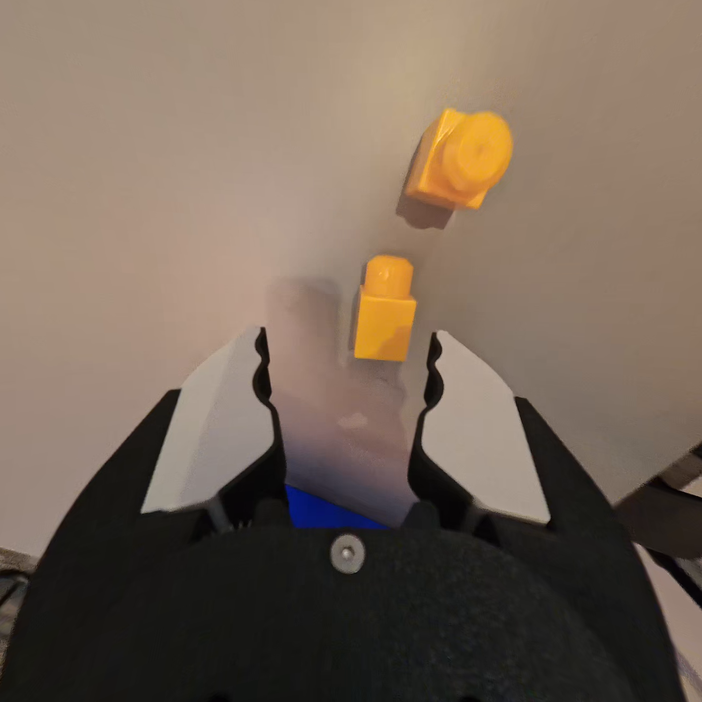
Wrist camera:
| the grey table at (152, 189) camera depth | 0.169 m |
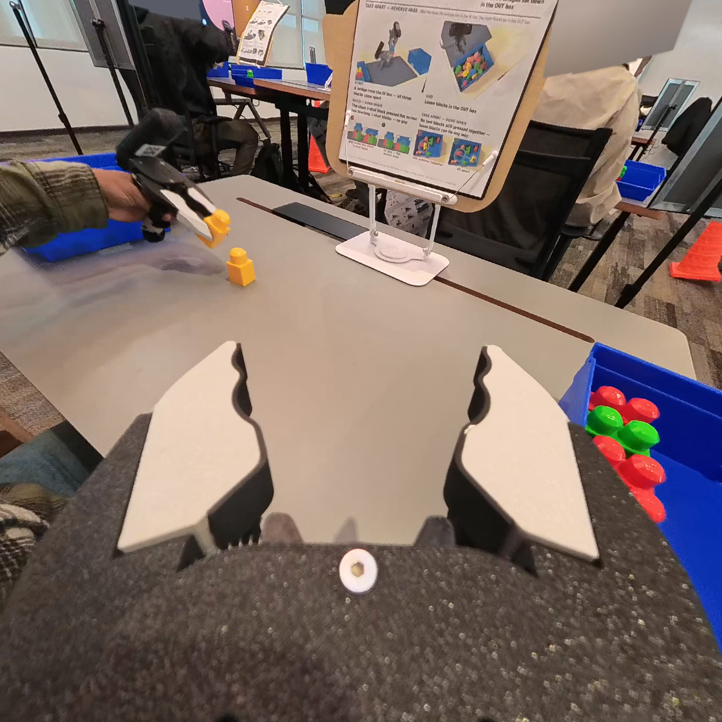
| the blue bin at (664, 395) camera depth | 0.345 m |
